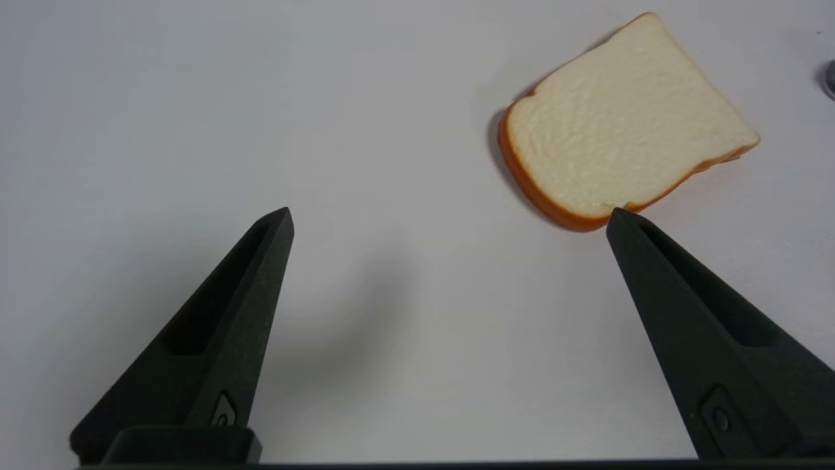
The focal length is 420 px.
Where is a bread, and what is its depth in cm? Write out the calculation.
Pixel: (620, 123)
Endpoints: (523, 194), (704, 76)
Apparent size = √((704 - 523)² + (194 - 76)²) = 216 px
True size ≈ 13.6 cm
Depth = focal length · true size / apparent size = 420 · 13.6 / 216 = 26.4 cm
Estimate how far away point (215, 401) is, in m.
0.073
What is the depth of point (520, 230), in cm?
27.0
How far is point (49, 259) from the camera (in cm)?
29.3
